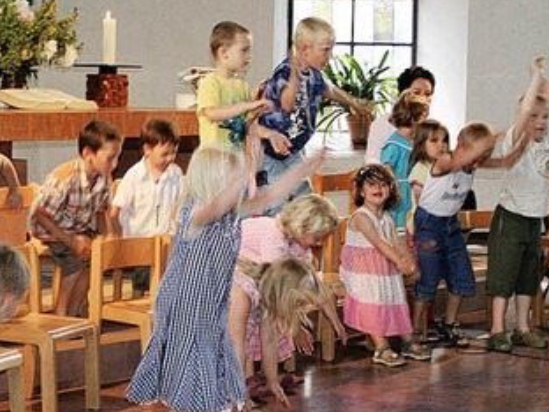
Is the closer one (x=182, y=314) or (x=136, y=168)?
(x=182, y=314)

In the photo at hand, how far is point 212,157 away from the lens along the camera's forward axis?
216 inches

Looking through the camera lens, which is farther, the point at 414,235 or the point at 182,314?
the point at 414,235

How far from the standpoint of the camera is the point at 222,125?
7.34 metres

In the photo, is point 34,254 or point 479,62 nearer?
point 34,254

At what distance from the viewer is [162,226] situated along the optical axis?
23.7ft

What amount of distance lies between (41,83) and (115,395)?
4.92m

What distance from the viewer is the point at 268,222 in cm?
668

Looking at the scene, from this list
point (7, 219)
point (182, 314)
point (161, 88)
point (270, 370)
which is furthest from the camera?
point (161, 88)

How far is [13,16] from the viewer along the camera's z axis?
786 centimetres

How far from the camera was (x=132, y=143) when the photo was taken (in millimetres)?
8851

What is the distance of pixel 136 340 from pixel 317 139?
17.3 ft

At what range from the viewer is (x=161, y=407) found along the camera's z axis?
6.59 meters

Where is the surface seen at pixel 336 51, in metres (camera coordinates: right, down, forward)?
(0.47, -1.15, 12.32)

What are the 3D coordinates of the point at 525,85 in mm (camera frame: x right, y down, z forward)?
(1786, -859, 11794)

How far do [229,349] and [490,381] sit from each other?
1.93 meters

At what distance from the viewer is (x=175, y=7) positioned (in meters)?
11.6

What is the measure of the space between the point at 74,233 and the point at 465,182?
1.94 m

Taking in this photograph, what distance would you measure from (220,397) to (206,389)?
77mm

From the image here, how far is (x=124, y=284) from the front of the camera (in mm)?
8115

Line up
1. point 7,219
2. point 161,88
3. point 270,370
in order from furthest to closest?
point 161,88 → point 7,219 → point 270,370

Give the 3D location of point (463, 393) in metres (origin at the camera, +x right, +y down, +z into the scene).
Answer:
(0.80, 0.79, 6.98)

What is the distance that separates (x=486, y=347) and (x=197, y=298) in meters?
2.75
